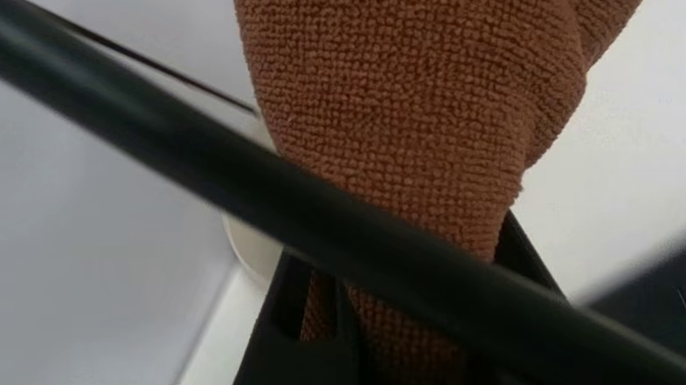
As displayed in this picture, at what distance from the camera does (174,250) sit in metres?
0.33

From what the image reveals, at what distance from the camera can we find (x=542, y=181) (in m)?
0.31

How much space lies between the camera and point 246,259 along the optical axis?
37.9 centimetres

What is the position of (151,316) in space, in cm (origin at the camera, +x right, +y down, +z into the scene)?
(-11.6, 7.5, 34.4)

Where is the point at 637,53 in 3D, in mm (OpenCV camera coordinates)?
(156, -74, 294)

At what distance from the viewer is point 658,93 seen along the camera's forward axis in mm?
286

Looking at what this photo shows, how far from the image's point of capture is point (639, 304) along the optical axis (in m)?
0.27

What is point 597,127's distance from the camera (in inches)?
11.74

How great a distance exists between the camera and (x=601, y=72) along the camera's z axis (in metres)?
0.30

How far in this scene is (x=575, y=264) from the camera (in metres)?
0.29

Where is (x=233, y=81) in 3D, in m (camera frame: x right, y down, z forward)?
(-0.063, -0.064, 0.323)

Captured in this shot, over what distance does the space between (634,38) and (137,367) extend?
1.143ft

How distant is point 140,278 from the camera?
1.069ft
